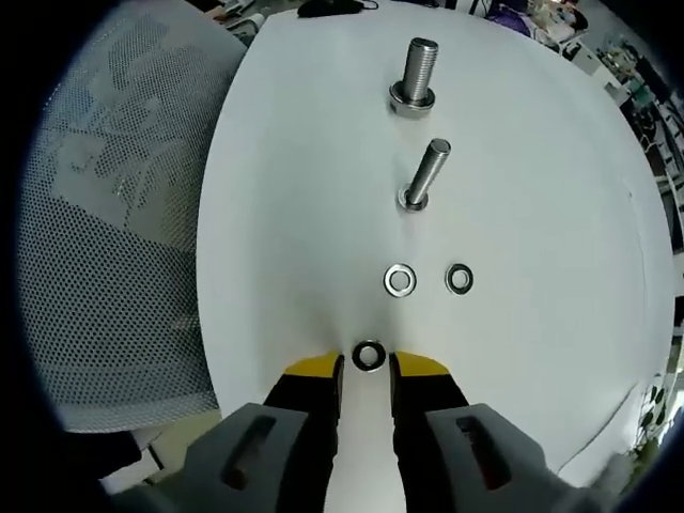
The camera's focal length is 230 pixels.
Query: Is the small metal washer near column 400, row 267's width bigger than 3 cm?
Result: nope
Query: distance from camera to the small metal washer near column 400, row 267?
Result: approximately 13 cm
